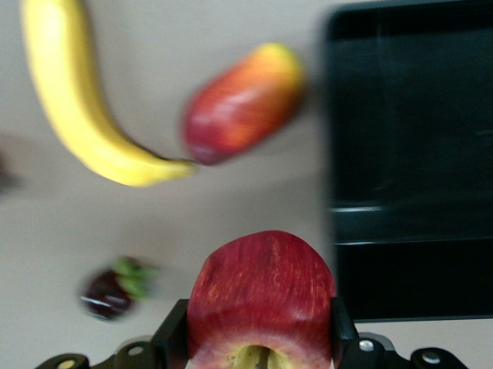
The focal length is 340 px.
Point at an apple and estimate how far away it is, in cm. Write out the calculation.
Pixel: (261, 313)
Opposite edges: (187, 311), (330, 311)
Size in pixels = 330 - 187 = 143 px
Real size: about 5.8 cm
Depth = focal length * real size / size in pixels = 340 * 5.8 / 143 = 13.8 cm
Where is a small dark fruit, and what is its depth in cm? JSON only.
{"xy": [112, 288], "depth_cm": 35.9}
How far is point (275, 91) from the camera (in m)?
0.26
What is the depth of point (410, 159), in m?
0.33
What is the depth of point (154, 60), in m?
0.30
